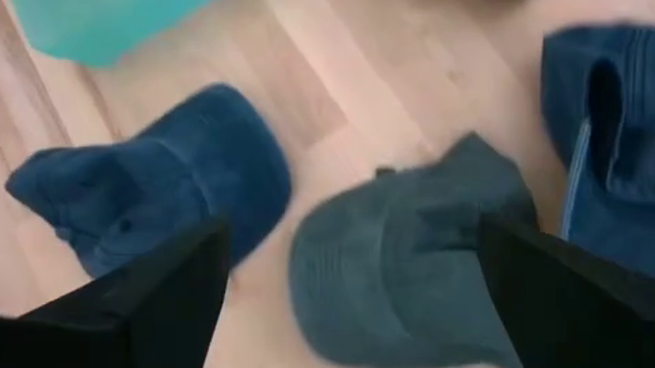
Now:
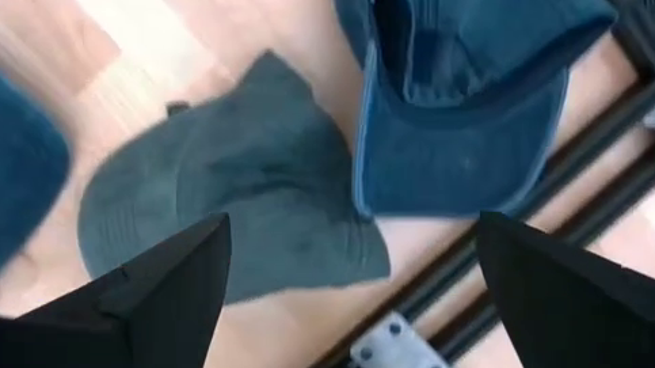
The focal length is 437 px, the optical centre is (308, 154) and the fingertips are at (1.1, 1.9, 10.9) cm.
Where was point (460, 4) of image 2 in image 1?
out of view
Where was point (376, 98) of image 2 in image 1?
[583, 177]
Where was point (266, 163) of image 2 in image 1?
[464, 226]
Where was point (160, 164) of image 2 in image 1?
[370, 214]
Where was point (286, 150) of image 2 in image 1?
[485, 217]
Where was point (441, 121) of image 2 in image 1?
[647, 217]
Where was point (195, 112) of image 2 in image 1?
[402, 175]
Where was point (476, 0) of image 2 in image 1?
out of view
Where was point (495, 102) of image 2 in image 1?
out of view
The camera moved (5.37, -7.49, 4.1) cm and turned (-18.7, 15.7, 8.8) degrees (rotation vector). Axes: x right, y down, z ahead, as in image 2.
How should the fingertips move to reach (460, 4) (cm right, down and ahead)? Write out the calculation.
Same point in image 1: out of view, so can't triangulate
Depth by eye ≈ 31.0 cm
Right of the camera = (x - centre x) · depth / focal length = (460 - 308) · 31.0 / 437 = 10.8 cm
Down from the camera = (y - centre y) · depth / focal length = (4 - 154) · 31.0 / 437 = -10.6 cm
Offset = (right, down, depth) - fingertips = (10.8, -10.6, 31.0) - (1.1, 1.9, 10.9) = (9.7, -12.5, 20.1) cm
If I closed now, would that point be between the fingertips? no
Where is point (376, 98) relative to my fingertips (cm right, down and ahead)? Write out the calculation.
Same point in image 1: (583, 177)
Lens distortion: small
With the camera's turn undone = (583, 177) rotated by (18.7, -15.7, -8.8) degrees = (435, 6)
Parallax in y = 6 - 98 = -92 px
Pixels from centre = 6 - 154 = -148 px
Depth = (focal length · move down - pixels from centre · move ahead) / parallax = (437 · (-7.49) - (-148) · 4.1) / (-92) = (-3273.13 - (-606.8)) / (-92) = -2666.33 / (-92) = 29.0 cm
Right of the camera = (x - centre x) · depth / focal length = (376 - 308) · 29.0 / 437 = 4.5 cm
Down from the camera = (y - centre y) · depth / focal length = (98 - 154) · 29.0 / 437 = -3.7 cm
Offset = (right, down, depth) - fingertips = (4.5, -3.7, 29.0) - (1.1, 1.9, 10.9) = (3.4, -5.6, 18.1) cm
If I closed now, would that point be between the fingertips? no
